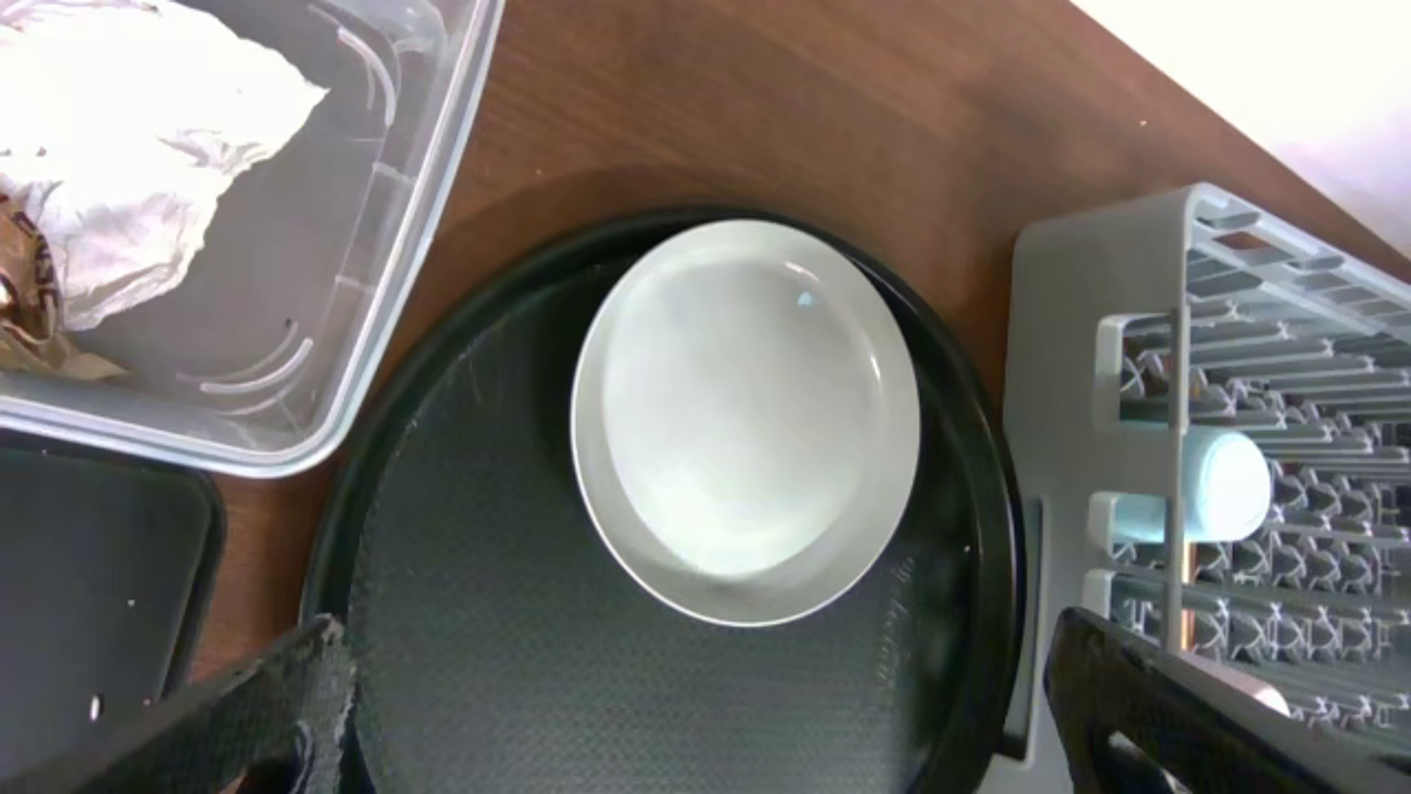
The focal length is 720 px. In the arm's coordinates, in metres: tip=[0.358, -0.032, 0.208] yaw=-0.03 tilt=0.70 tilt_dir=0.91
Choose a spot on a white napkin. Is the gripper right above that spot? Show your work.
White napkin: at (155, 102)
Where the gripper would land: (465, 523)
Gap right in the image ≈ -0.104 m
Gap up in the image ≈ 0.138 m
Image right, in the arm's axes = (cos(yaw), sin(yaw)) = (cos(-0.03), sin(-0.03)) = (1.000, -0.030)
Image up, in the arm's axes = (-sin(yaw), cos(yaw)) = (0.030, 1.000)
Move = gap right × image right + gap up × image up = -0.104 × (1.000, -0.030) + 0.138 × (0.030, 1.000) = (-0.100, 0.141) m
New position = tip + move = (0.358, -0.032) + (-0.100, 0.141) = (0.258, 0.109) m
Distance to move = √((-0.100)² + 0.141²) = 0.173 m
Lined up (within 0.02 m)? 0.173 ≥ 0.02, so no
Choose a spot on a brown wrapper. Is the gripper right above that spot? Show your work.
Brown wrapper: at (36, 349)
Where the gripper would land: (465, 523)
Gap right in the image ≈ -0.125 m
Gap up in the image ≈ 0.055 m
Image right, in the arm's axes = (cos(yaw), sin(yaw)) = (cos(-0.03), sin(-0.03)) = (1.000, -0.030)
Image up, in the arm's axes = (-sin(yaw), cos(yaw)) = (0.030, 1.000)
Move = gap right × image right + gap up × image up = -0.125 × (1.000, -0.030) + 0.055 × (0.030, 1.000) = (-0.123, 0.059) m
New position = tip + move = (0.358, -0.032) + (-0.123, 0.059) = (0.235, 0.027) m
Distance to move = √((-0.123)² + 0.059²) = 0.136 m
Lined up (within 0.02 m)? 0.136 ≥ 0.02, so no
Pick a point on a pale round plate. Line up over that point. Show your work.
Pale round plate: at (746, 409)
Where the gripper would land: (465, 523)
Gap right in the image ≈ 0.131 m
Gap up in the image ≈ 0.052 m
Image right, in the arm's axes = (cos(yaw), sin(yaw)) = (cos(-0.03), sin(-0.03)) = (1.000, -0.030)
Image up, in the arm's axes = (-sin(yaw), cos(yaw)) = (0.030, 1.000)
Move = gap right × image right + gap up × image up = 0.131 × (1.000, -0.030) + 0.052 × (0.030, 1.000) = (0.133, 0.048) m
New position = tip + move = (0.358, -0.032) + (0.133, 0.048) = (0.491, 0.016) m
Distance to move = √(0.133² + 0.048²) = 0.141 m
Lined up already (within 0.02 m)? 0.141 ≥ 0.02, so no
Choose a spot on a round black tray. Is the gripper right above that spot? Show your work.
Round black tray: at (545, 684)
Where the gripper would land: (465, 523)
Gap right in the image ≈ 0.035 m
Gap up in the image ≈ -0.068 m
Image right, in the arm's axes = (cos(yaw), sin(yaw)) = (cos(-0.03), sin(-0.03)) = (1.000, -0.030)
Image up, in the arm's axes = (-sin(yaw), cos(yaw)) = (0.030, 1.000)
Move = gap right × image right + gap up × image up = 0.035 × (1.000, -0.030) + (-0.068) × (0.030, 1.000) = (0.033, -0.069) m
New position = tip + move = (0.358, -0.032) + (0.033, -0.069) = (0.391, -0.101) m
Distance to move = √(0.033² + (-0.069)²) = 0.076 m
Lined up (within 0.02 m)? 0.076 ≥ 0.02, so no
